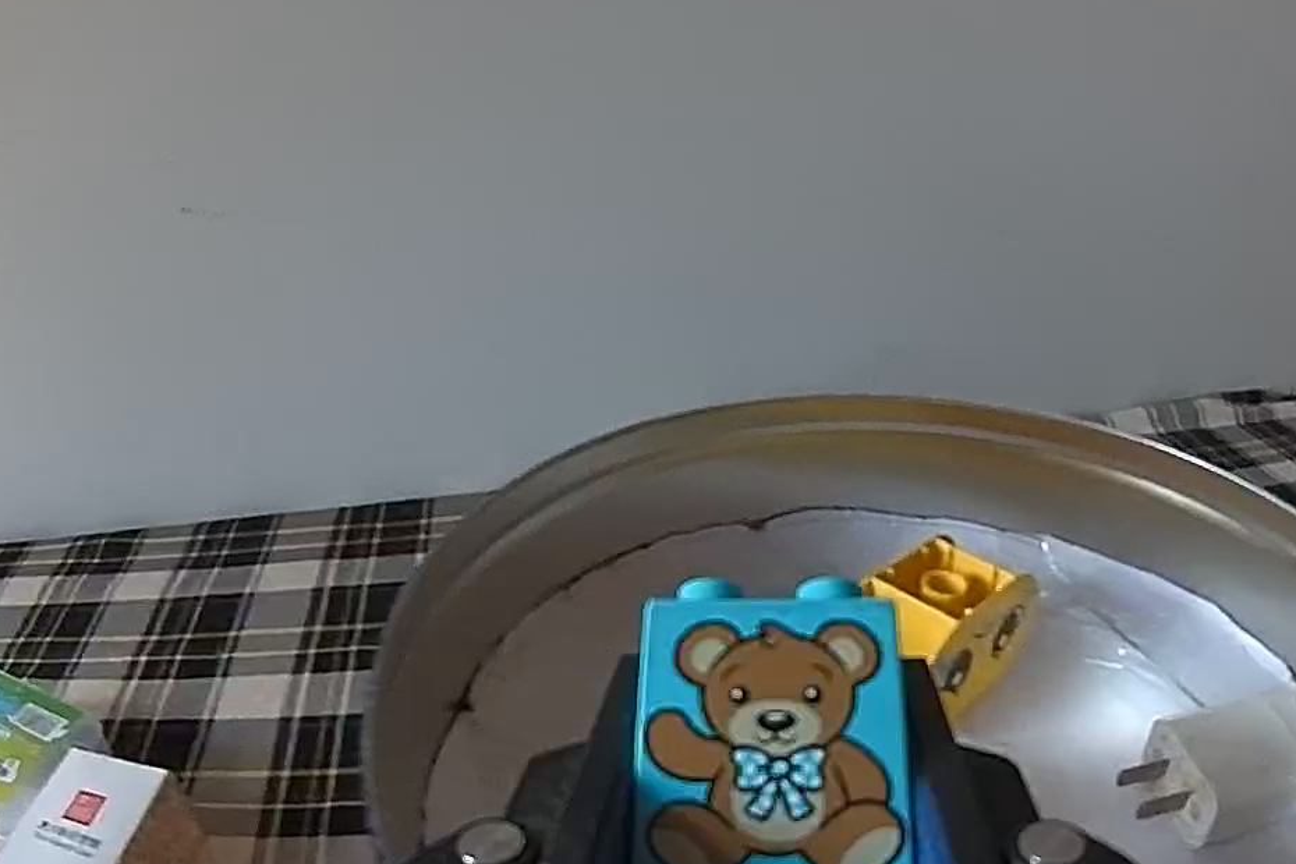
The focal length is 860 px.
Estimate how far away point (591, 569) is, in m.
0.27
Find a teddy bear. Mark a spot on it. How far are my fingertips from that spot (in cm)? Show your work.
Where the fingertips would meet: at (768, 693), depth ≈ 13.1 cm
Teddy bear: at (792, 783), depth ≈ 9.3 cm
Ahead = object depth - fingertip depth = 9.3 - 13.1 = -3.8 cm
Right of the fingertips ≈ 0.3 cm
Down from the fingertips ≈ 0.1 cm
Distance = √(ahead² + right² + down²) = √((-3.8)² + 0.3² + 0.1²) = 3.8 cm
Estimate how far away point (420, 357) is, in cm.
32.9
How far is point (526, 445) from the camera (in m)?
0.36
